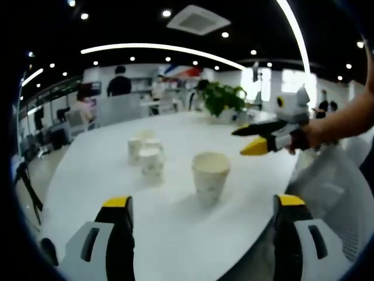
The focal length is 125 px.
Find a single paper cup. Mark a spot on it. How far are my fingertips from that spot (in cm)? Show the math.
Where the fingertips would meet: at (197, 192), depth ≈ 12.4 cm
Single paper cup: at (210, 175), depth ≈ 19.4 cm
Ahead = object depth - fingertip depth = 19.4 - 12.4 = 7.0 cm
Right of the fingertips ≈ 2.0 cm
Down from the fingertips ≈ 0.0 cm
Total distance = √(ahead² + right² + down²) = √(7.0² + 2.0² + 0.0²) = 7.3 cm
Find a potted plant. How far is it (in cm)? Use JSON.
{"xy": [223, 98], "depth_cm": 76.8}
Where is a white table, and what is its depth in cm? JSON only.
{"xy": [105, 169], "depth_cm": 31.7}
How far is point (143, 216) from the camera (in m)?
0.196
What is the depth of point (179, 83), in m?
4.863
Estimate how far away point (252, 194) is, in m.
0.258
